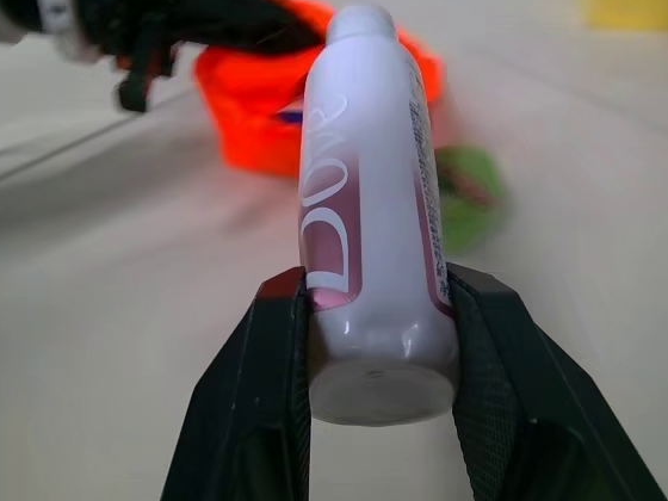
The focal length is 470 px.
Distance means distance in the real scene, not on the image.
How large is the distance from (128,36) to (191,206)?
0.086 meters

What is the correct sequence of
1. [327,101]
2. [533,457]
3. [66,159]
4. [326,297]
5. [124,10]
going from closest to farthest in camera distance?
[533,457] < [326,297] < [327,101] < [124,10] < [66,159]

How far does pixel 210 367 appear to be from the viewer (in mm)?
66

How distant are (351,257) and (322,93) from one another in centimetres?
5.5

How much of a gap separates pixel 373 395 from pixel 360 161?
46 millimetres

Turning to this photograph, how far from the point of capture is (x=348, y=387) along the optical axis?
8.0 centimetres

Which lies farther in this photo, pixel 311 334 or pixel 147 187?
pixel 147 187

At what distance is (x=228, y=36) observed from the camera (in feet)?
0.753

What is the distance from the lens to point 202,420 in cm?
6.0

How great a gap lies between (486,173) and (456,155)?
0.017m

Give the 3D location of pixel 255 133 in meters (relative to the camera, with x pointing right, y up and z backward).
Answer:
(-0.038, 0.058, -0.232)

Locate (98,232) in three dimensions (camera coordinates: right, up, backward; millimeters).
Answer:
(-119, 9, -236)

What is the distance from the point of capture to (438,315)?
0.078 meters

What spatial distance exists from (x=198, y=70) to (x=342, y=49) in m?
0.140

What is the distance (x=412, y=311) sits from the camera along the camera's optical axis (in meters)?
0.077

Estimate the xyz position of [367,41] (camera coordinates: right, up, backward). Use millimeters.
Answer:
(9, 58, -131)

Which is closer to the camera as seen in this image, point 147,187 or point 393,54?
point 393,54

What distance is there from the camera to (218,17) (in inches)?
8.80

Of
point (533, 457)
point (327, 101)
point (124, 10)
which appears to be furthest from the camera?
point (124, 10)

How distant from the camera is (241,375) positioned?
0.207 ft

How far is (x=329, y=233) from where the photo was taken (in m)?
0.090

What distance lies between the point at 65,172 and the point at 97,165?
0.061 feet

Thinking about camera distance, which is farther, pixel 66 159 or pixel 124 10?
pixel 66 159
